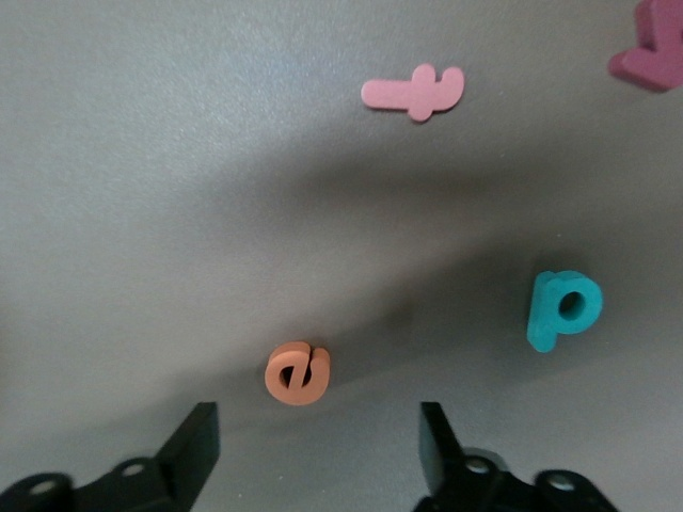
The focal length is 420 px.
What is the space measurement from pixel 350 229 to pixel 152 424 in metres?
0.12

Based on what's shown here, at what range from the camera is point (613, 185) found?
0.499 feet

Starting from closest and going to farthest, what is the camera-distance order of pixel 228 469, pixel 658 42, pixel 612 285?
pixel 658 42
pixel 612 285
pixel 228 469

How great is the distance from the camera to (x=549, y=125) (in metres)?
0.15

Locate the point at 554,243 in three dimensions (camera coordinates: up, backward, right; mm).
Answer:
(7, -158, 81)

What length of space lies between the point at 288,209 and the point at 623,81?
125 mm

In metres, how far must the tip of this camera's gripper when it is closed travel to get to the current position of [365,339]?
0.04

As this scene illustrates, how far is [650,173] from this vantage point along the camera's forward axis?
15.1 cm

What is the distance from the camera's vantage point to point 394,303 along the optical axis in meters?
0.16

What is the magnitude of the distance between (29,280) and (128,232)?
0.147ft

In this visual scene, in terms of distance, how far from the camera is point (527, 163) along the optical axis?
0.15 m

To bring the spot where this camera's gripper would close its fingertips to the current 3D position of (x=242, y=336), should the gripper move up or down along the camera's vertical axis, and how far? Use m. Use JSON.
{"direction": "up", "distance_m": 0.032}

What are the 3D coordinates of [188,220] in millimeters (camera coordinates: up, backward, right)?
(15, -152, -58)

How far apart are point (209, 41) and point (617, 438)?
0.762 ft

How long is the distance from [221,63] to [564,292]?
0.486 feet

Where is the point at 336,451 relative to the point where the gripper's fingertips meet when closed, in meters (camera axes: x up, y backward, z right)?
(-0.023, -0.019, 0.007)

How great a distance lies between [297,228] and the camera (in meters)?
0.15

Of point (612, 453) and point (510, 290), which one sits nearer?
point (510, 290)

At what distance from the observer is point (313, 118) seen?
5.64 inches

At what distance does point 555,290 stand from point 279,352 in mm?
109

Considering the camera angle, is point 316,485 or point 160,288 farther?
point 316,485

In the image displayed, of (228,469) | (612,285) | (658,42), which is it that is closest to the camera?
(658,42)

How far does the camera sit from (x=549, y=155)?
0.15m

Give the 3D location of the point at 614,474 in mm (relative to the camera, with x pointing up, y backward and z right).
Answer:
(-99, -190, 125)

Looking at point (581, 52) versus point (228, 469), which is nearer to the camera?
point (581, 52)

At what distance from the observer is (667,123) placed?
5.76 inches

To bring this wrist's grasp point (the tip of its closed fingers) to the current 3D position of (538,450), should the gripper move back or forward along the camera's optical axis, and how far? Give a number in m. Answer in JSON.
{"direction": "forward", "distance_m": 0.021}
